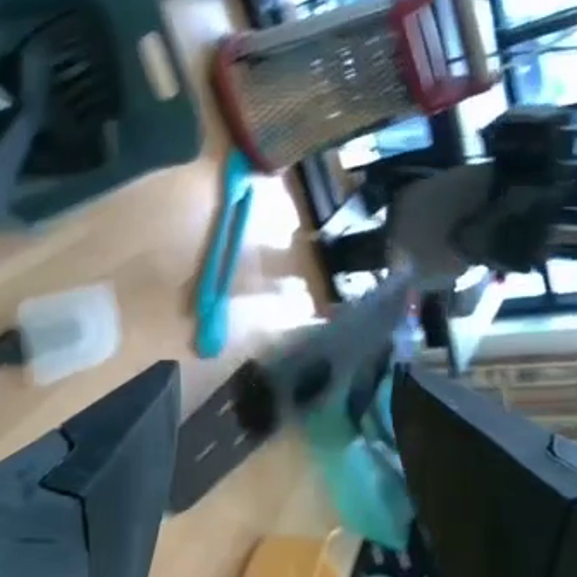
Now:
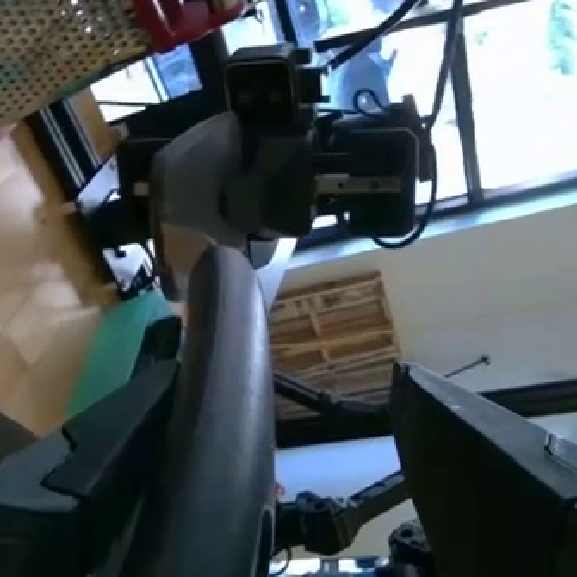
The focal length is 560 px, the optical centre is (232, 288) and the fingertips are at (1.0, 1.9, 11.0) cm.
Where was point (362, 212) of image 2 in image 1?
out of view
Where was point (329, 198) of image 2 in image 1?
[563, 248]
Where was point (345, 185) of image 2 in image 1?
out of view
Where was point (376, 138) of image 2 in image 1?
out of view
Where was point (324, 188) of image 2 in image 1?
[559, 238]
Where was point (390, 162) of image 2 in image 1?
out of view
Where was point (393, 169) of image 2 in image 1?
out of view
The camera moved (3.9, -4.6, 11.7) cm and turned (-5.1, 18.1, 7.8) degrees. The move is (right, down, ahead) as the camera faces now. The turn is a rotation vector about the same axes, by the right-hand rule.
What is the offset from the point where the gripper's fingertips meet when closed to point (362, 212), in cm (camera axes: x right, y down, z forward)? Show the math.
In image 1: out of view, so can't triangulate
Estimated depth ≈ 34.9 cm
Right of the camera = (x - centre x) × depth / focal length = (362 - 232) × 34.9 / 560 = 8.1 cm
Down from the camera = (y - centre y) × depth / focal length = (212 - 288) × 34.9 / 560 = -4.7 cm
From the fingertips = (right, down, depth) - fingertips = (8.1, -4.7, 34.9) - (1.0, 1.9, 11.0) = (7.1, -6.6, 23.9) cm
Between the fingers? no
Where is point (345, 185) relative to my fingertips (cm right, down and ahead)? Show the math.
In image 1: out of view, so can't triangulate
Estimated depth ≈ 34.9 cm
Right of the camera = (x - centre x) × depth / focal length = (345 - 232) × 34.9 / 560 = 7.0 cm
Down from the camera = (y - centre y) × depth / focal length = (185 - 288) × 34.9 / 560 = -6.4 cm
From the fingertips = (right, down, depth) - fingertips = (7.0, -6.4, 34.9) - (1.0, 1.9, 11.0) = (6.0, -8.3, 23.9) cm
Between the fingers? no
